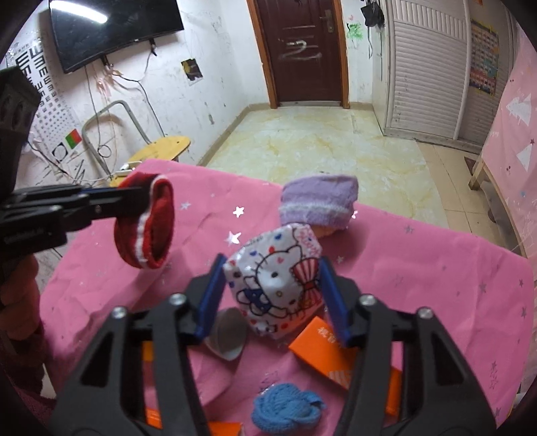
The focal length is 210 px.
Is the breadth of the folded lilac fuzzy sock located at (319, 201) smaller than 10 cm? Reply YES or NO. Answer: YES
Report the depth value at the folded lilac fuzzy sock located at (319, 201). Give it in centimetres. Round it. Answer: ~14 cm
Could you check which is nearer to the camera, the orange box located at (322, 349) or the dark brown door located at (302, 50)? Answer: The orange box
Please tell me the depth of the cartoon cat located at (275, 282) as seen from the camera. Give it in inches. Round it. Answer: ~4 in
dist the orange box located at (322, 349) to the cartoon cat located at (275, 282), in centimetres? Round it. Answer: ~4 cm
